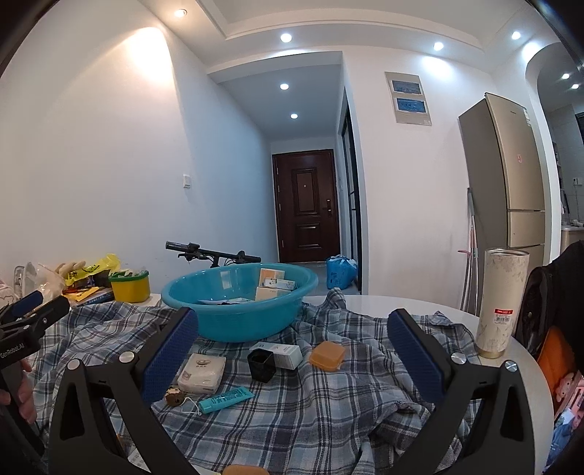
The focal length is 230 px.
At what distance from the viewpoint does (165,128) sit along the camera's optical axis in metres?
1.136

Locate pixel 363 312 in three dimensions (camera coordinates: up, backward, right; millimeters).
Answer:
(-156, -483, 167)

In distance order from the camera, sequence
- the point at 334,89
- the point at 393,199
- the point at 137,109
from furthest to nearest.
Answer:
the point at 334,89 → the point at 393,199 → the point at 137,109

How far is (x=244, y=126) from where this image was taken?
8.619ft

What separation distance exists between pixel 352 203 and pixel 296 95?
5.266 ft

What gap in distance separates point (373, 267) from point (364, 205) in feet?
1.533

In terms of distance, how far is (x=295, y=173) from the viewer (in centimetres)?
416.3

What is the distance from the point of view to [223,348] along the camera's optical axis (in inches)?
14.36

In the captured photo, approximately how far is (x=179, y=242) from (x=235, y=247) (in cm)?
96.2

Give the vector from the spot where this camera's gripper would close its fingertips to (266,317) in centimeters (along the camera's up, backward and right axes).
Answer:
(-8.7, -23.6, -4.3)

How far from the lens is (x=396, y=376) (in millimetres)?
225

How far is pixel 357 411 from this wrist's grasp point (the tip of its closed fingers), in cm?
16.4

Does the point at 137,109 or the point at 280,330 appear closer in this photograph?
the point at 280,330

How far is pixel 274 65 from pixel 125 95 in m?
1.411

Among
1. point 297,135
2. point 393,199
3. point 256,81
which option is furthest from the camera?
point 297,135

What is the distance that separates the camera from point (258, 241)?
10.223 feet

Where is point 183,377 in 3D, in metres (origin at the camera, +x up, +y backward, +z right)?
(-0.184, -0.245, -0.148)

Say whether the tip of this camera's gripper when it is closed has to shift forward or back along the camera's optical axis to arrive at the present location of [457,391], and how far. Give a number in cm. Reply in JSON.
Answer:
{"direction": "back", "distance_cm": 8.7}

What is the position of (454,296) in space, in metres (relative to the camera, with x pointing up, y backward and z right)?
(-0.436, -1.487, 1.379)

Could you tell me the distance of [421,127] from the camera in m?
1.355

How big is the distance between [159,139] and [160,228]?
0.558m

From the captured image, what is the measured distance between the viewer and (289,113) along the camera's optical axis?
288.9 centimetres

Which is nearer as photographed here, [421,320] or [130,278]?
[421,320]

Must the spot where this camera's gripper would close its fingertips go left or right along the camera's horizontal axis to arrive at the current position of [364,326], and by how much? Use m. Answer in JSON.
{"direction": "right", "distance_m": 0.137}

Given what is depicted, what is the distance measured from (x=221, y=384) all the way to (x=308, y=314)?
0.248 metres

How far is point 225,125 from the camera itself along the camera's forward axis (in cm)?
204.9

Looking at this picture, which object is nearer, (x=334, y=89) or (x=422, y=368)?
(x=422, y=368)
